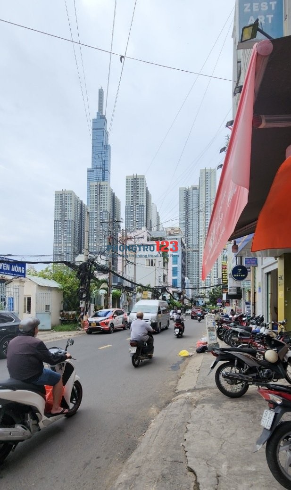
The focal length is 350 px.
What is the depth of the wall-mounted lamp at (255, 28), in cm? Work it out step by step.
Opposite edges: (240, 39), (272, 39)
Real span ≈ 30.6 cm
Apparent span = 272 − 240 = 32 px
Distance from the camera = focal length × real span ÷ apparent span = 350 × 30.6 ÷ 32 = 334.7 cm
